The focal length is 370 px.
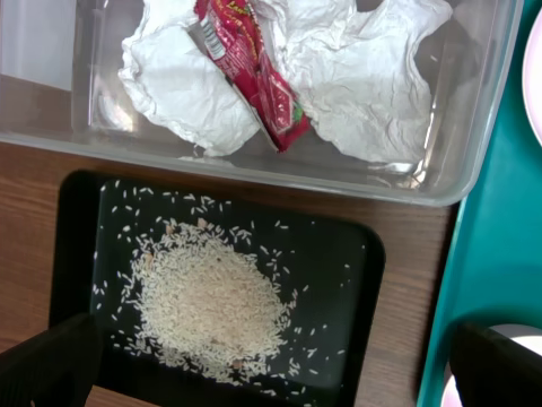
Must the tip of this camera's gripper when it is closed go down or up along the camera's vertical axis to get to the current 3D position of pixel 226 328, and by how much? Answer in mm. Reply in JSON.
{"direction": "down", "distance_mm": 77}

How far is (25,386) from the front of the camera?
2.71 inches

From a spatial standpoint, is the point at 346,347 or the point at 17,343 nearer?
the point at 346,347

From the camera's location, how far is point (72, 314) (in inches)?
13.65

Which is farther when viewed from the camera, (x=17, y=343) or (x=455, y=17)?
(x=17, y=343)

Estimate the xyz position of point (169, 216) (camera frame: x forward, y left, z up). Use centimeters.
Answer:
(33.1, 9.0, -1.2)

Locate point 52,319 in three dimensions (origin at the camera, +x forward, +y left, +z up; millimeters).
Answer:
(329, 195, -103)

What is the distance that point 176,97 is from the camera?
0.30 metres

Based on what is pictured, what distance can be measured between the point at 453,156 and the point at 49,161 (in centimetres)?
36.2

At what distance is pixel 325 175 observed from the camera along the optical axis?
0.29 meters

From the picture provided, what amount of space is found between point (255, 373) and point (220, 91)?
0.803ft

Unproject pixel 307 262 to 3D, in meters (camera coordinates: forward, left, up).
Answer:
(0.307, -0.031, -0.049)

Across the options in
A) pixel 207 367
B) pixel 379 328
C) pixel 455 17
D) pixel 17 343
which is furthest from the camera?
pixel 17 343

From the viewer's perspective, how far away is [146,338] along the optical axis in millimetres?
349

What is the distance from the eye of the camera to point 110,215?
345mm

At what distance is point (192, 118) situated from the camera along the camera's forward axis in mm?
302

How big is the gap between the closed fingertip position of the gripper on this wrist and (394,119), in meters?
0.21

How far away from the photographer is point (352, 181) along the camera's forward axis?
284mm

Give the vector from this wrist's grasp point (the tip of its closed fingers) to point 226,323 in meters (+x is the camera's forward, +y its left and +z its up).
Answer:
(0.233, 0.041, -0.073)

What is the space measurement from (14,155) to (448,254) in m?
0.41

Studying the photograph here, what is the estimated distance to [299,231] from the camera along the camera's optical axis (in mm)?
306

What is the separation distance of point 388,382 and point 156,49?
1.104 feet

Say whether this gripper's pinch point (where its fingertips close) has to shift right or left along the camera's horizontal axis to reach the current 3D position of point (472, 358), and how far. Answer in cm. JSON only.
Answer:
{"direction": "right", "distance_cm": 4.7}

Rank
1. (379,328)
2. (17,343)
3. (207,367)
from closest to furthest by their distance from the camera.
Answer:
1. (379,328)
2. (207,367)
3. (17,343)

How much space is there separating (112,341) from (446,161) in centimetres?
34.2

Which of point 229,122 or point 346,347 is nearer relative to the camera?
point 229,122
